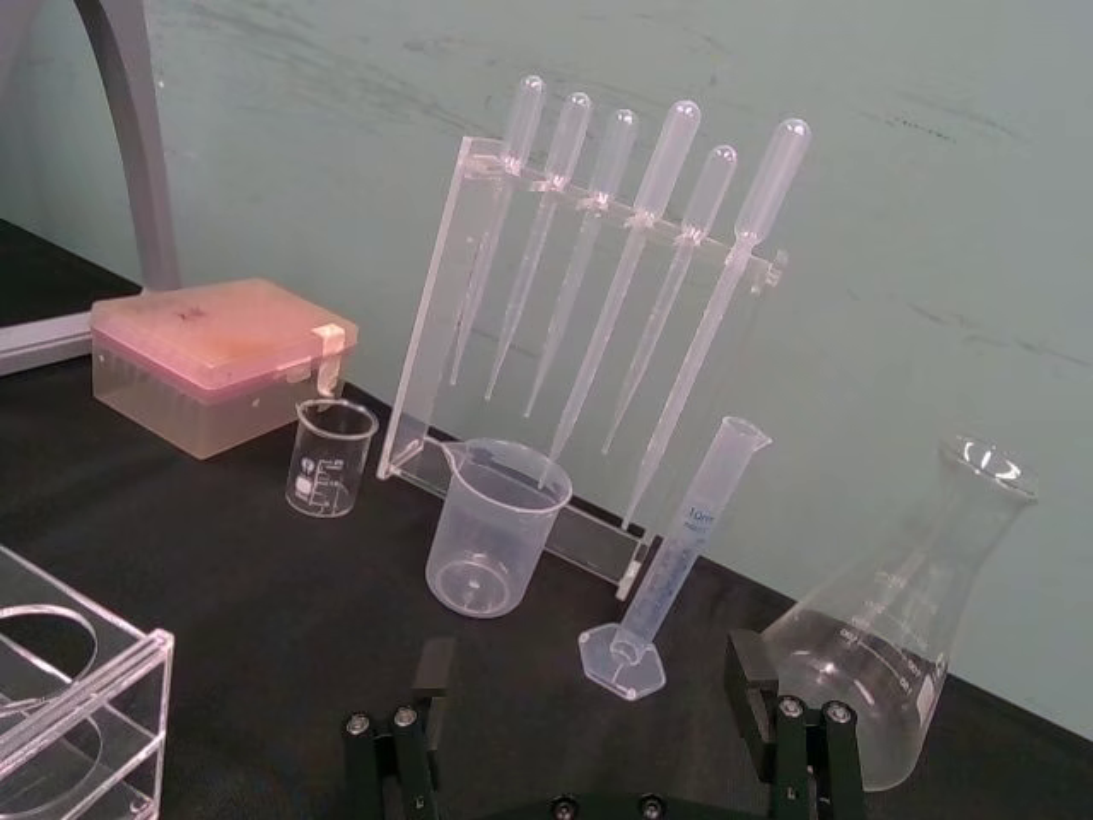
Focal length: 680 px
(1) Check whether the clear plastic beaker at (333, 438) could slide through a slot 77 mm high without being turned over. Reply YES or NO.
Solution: YES.
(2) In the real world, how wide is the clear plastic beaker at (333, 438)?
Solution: Approximately 34 mm.
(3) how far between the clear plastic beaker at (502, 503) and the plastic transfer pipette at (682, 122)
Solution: Approximately 185 mm.
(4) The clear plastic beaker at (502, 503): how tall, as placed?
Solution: Approximately 69 mm.
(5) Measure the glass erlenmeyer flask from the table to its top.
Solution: Approximately 149 mm.
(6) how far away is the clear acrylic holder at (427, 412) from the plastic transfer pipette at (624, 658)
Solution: Approximately 179 mm.
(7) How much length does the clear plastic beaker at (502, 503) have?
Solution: Approximately 81 mm.
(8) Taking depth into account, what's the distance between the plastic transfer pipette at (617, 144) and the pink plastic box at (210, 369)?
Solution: Approximately 222 mm.
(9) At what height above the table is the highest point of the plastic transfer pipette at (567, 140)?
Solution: Approximately 215 mm.
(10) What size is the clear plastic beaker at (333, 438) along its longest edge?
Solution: Approximately 59 mm.
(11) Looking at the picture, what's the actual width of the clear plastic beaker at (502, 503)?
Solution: Approximately 48 mm.
